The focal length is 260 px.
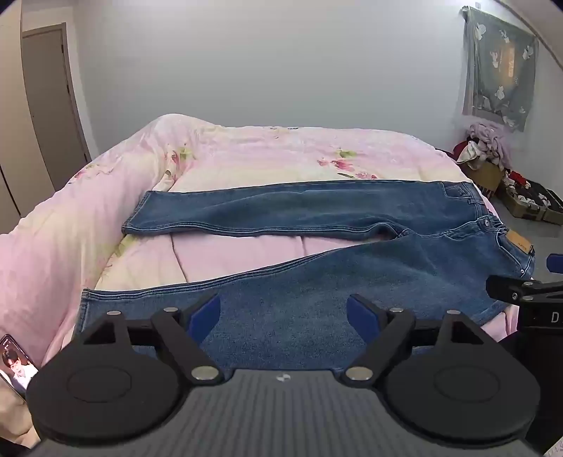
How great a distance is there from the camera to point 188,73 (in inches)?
70.15

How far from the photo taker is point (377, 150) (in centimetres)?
83.7

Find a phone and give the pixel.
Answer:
(16, 366)

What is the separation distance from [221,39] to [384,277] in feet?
6.85

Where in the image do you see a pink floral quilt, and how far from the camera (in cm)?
(264, 155), 83.7 cm

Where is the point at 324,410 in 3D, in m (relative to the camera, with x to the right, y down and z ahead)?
(0.009, 0.039, 0.048)

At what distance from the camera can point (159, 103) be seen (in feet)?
6.49

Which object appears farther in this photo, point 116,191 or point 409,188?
point 409,188

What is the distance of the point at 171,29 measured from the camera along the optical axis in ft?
5.02

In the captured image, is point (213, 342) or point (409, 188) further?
point (409, 188)

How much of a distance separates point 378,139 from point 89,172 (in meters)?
1.18

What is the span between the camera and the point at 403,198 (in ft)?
2.02

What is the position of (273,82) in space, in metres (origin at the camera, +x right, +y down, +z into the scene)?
(-0.072, -1.194, 1.774)

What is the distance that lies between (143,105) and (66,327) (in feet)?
7.80

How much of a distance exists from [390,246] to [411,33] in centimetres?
199.5

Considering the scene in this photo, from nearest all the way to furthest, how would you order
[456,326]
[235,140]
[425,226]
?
[456,326] → [425,226] → [235,140]

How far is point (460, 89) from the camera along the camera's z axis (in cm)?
159.7

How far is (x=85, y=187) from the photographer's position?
1.726ft

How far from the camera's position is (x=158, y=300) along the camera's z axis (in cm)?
38.9
